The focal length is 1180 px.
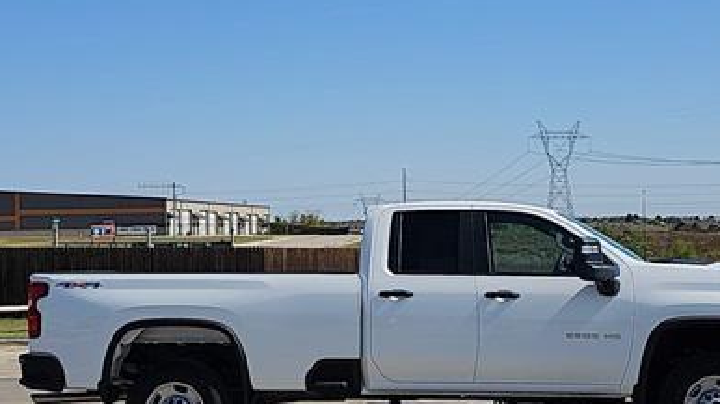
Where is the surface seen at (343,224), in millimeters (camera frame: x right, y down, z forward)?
(-1097, 1489, 78696)

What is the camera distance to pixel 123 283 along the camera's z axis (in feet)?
32.1

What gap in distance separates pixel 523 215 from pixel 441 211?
68cm

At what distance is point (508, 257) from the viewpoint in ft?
31.5

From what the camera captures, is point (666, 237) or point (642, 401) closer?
point (642, 401)

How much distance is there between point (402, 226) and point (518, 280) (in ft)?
3.53

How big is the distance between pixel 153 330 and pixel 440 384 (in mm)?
2404

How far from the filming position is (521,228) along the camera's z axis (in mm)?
9740

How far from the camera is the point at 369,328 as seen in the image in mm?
9455

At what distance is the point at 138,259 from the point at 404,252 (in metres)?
26.8

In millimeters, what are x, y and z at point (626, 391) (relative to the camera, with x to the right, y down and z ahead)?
(2131, 1522, 9321)

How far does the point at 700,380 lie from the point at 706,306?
0.62 m

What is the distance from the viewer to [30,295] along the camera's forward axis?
9.95m

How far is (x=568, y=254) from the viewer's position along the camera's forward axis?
958 centimetres

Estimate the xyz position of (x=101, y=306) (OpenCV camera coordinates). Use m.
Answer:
(-2.10, 0.85, 9.75)

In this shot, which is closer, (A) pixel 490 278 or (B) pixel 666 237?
(A) pixel 490 278

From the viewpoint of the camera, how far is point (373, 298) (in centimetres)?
948

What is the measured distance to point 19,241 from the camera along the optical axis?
2857 inches

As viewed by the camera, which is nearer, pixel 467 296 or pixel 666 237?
pixel 467 296

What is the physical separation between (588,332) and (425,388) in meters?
1.39

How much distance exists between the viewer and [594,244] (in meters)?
9.45
